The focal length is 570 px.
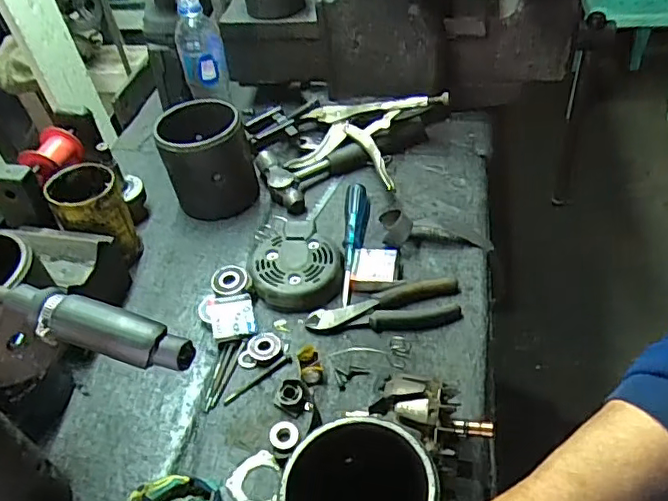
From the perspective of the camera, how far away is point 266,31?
88.8cm

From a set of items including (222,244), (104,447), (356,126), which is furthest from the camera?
(356,126)

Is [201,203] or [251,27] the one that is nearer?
[201,203]

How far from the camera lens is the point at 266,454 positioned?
0.543 meters

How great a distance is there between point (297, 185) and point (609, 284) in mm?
1221

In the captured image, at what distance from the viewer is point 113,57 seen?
137.0 centimetres

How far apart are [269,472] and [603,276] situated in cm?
139.7

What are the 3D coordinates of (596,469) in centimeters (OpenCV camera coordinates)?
(13.7, 11.5, 28.7)

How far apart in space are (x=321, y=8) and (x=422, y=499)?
26.04 inches

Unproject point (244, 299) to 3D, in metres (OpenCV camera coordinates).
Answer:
(-0.099, 0.055, 0.646)

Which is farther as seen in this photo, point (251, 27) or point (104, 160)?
point (251, 27)

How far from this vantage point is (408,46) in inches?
32.68

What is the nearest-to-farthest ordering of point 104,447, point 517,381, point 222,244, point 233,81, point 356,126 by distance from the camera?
point 104,447
point 222,244
point 356,126
point 233,81
point 517,381

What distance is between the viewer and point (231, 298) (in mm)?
643

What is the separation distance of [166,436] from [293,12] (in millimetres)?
617

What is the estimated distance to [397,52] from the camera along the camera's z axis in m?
0.841

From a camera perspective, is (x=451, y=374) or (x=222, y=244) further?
(x=222, y=244)

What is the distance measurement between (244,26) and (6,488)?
0.697 metres

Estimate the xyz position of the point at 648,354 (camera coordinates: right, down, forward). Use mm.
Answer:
(190, 63, 331)

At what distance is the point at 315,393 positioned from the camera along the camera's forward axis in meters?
0.590

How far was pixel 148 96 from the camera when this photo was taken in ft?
3.153

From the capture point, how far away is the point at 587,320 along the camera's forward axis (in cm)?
157.4

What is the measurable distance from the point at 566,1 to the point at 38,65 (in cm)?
80.4
